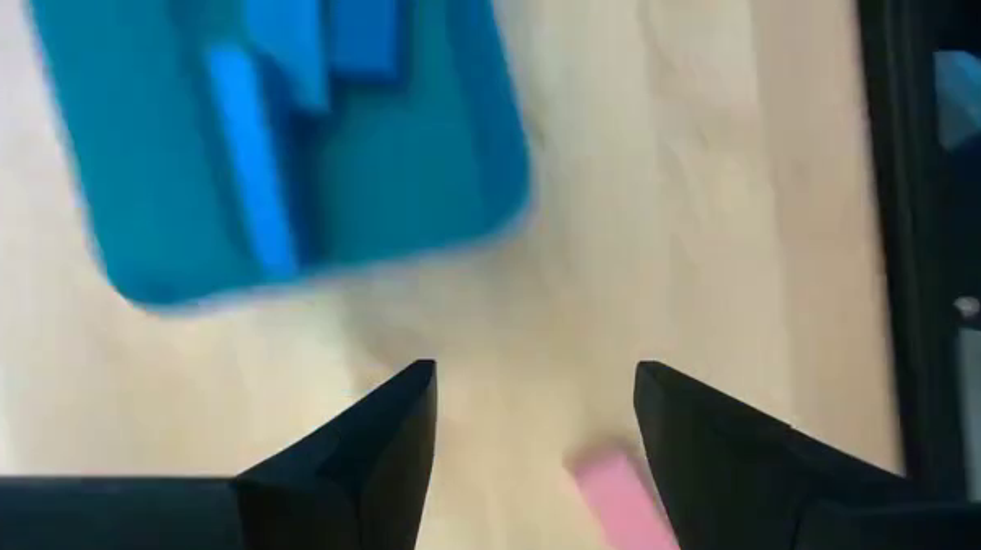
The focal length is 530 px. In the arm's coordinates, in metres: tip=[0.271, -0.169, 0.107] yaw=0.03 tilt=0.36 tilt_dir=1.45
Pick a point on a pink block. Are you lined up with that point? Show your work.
Pink block: at (630, 518)
Where the gripper would land: (485, 345)
Offset right in the image: about 0.063 m
Offset up in the image: about -0.075 m
Image right, in the arm's axes = (cos(yaw), sin(yaw)) = (cos(0.03), sin(0.03)) = (1.000, 0.030)
Image up, in the arm's axes = (-sin(yaw), cos(yaw)) = (-0.030, 1.000)
Move = offset right * image right + offset up * image up = 0.063 * (1.000, 0.030) + (-0.075) * (-0.030, 1.000) = (0.065, -0.073) m
Target = tip + move = (0.271, -0.169) + (0.065, -0.073) = (0.336, -0.242) m
Length of the move = sqrt(0.065^2 + (-0.073)^2) = 0.098 m
Lined up (within 0.02 m)? 0.098 >= 0.02, so no
